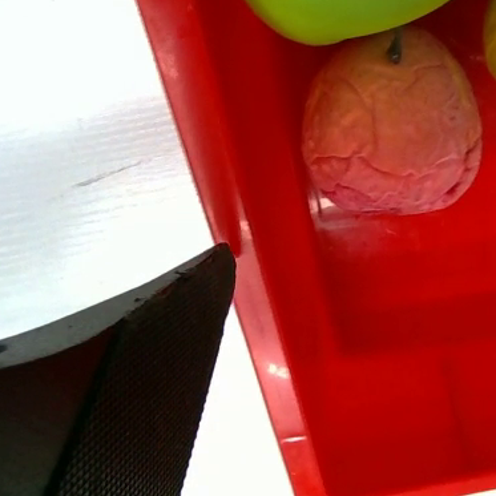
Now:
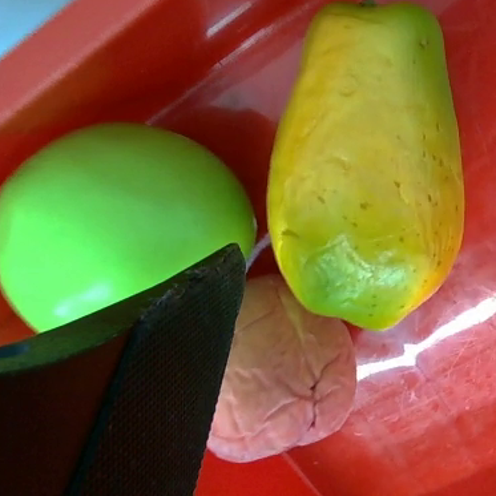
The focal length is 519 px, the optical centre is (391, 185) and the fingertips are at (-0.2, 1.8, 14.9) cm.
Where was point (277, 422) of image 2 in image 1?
[439, 173]
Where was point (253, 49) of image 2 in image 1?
out of view
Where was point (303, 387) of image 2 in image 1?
[463, 150]
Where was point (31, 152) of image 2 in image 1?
out of view
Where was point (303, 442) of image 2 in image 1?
[435, 206]
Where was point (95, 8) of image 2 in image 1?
out of view
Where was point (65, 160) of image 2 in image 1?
out of view
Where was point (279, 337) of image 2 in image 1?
[452, 92]
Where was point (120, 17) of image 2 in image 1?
out of view
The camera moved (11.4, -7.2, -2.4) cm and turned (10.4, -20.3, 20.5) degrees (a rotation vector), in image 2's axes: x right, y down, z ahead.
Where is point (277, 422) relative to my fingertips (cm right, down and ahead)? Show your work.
In image 1: (439, 173)
Lens distortion: small
Corrected for the turn = (439, 173) rotated by (-10.4, 20.3, -20.5) degrees = (647, 217)
Parallax in x = 647 − 277 = 370 px
Pixels from centre = 647 − 391 = 256 px
Depth = (focal length × move right − pixels from centre × move ahead) ÷ parallax = (519 × 11.4 − 256 × (-2.4)) ÷ 370 = (5916.6 − (-614.4)) ÷ 370 = 6531 ÷ 370 = 17.7 cm
Right of the camera = (x − centre x) × depth ÷ focal length = (277 − 391) × 17.7 ÷ 519 = -3.9 cm
Down from the camera = (y − centre y) × depth ÷ focal length = (422 − 185) × 17.7 ÷ 519 = 8.1 cm
From the fingertips = (right, down, depth) − fingertips = (-3.9, 8.1, 17.7) − (-0.2, 1.8, 14.9) = (-3.7, 6.3, 2.8) cm
Is that point where the fingertips would close? no
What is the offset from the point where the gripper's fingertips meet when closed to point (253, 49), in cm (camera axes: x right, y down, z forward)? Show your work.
In image 1: out of view, so can't triangulate
Estimated depth ≈ 20.0 cm
Right of the camera = (x − centre x) × depth ÷ focal length = (253 − 391) × 20.0 ÷ 519 = -5.3 cm
Down from the camera = (y − centre y) × depth ÷ focal length = (49 − 185) × 20.0 ÷ 519 = -5.2 cm
From the fingertips = (right, down, depth) − fingertips = (-5.3, -5.2, 20.0) − (-0.2, 1.8, 14.9) = (-5.1, -7.0, 5.1) cm
Is that point where the fingertips would close? no
